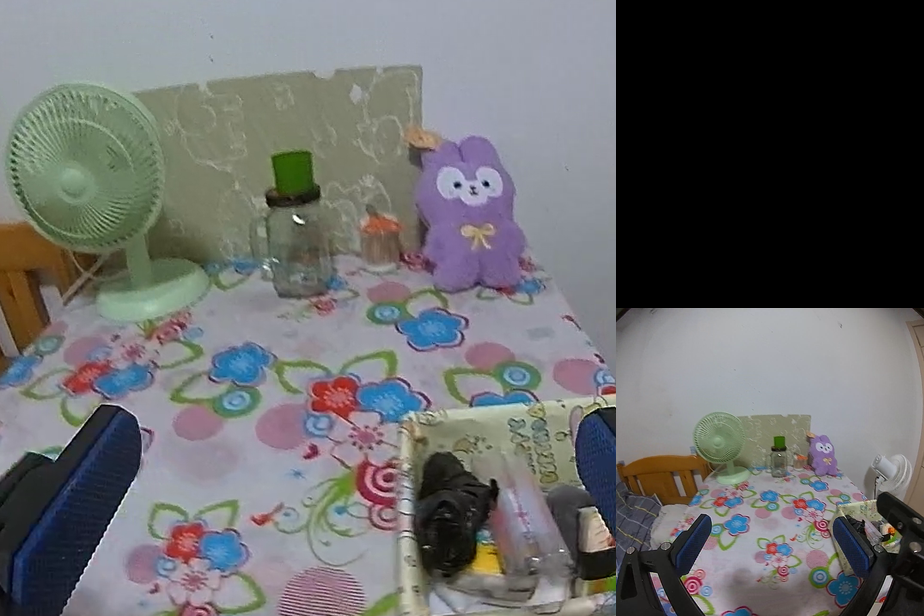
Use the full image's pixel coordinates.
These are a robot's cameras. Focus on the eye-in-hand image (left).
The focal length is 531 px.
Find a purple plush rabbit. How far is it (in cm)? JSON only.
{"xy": [473, 214], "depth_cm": 67.6}
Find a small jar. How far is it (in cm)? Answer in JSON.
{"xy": [381, 239], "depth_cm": 72.9}
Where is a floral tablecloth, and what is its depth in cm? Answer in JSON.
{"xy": [276, 446], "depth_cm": 44.4}
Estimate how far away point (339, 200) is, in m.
0.800
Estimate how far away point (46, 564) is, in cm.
6.4
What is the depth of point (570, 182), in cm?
78.1
